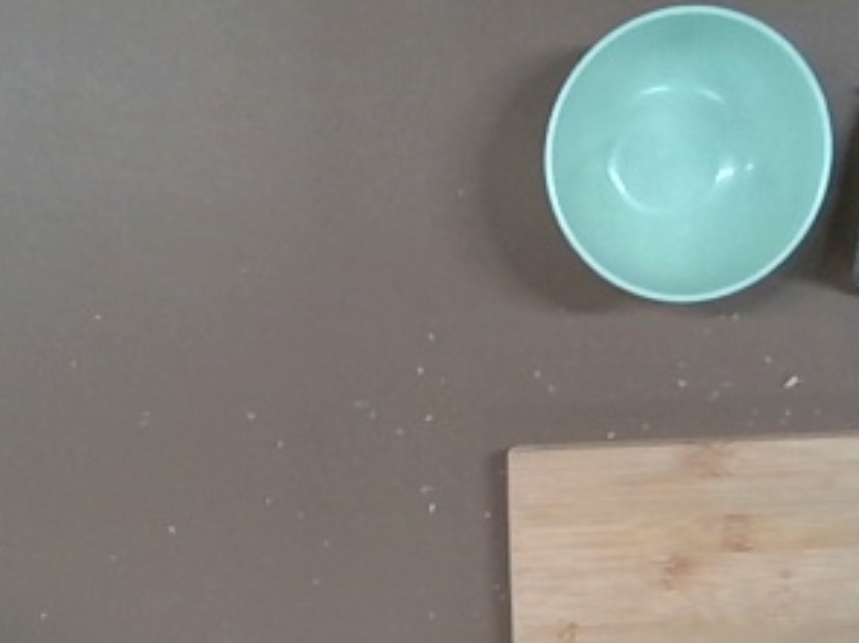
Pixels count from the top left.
<question>Is the width of the mint bowl near x=693, y=127 smaller than 8.2 centimeters? Return a boolean.</question>
<answer>False</answer>
<question>Which is it in the photo: is the cutting board near x=743, y=615 up or down from the mint bowl near x=693, y=127?</question>
<answer>Down.</answer>
<question>Please say which way the mint bowl near x=693, y=127 must be moved horizontally for it to be centred in this photo.</question>
<answer>Left.</answer>
